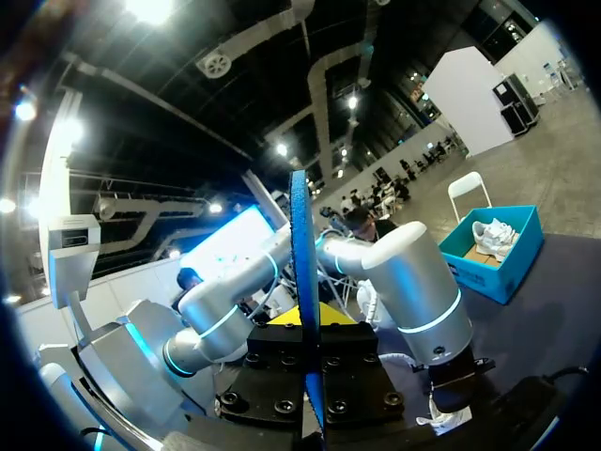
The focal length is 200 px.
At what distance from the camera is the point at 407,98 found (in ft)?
18.309

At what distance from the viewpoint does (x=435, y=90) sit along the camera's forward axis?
378.2 centimetres

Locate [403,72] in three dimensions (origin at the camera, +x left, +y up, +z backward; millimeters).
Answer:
(-3229, 5696, -4856)

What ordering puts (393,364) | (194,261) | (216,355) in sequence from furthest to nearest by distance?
(194,261) > (393,364) > (216,355)

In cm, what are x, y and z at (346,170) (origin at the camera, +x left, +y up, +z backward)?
(-125.0, 233.3, -731.9)

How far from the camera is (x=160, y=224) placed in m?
5.184

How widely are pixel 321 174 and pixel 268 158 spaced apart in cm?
212.4

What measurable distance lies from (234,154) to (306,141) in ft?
8.954

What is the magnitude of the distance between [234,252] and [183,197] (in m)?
5.141

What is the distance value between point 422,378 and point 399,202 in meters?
6.103

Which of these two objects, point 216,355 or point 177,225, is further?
point 177,225

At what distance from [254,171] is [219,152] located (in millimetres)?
1722

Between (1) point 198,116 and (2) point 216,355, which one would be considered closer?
(2) point 216,355

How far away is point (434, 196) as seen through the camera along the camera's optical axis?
4.107m

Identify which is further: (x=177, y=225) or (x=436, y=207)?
(x=177, y=225)

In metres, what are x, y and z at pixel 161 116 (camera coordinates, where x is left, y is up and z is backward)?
(3.413, 2.568, -2.897)

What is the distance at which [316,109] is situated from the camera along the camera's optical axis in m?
5.690

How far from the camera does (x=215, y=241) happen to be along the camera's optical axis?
180.6 centimetres

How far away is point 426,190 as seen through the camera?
4.971 m

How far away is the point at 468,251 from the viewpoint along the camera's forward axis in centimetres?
67.8

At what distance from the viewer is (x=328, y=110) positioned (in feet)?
19.362

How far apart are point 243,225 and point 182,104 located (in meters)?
3.804

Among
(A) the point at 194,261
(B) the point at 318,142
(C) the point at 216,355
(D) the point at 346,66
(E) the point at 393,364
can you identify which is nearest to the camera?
(C) the point at 216,355
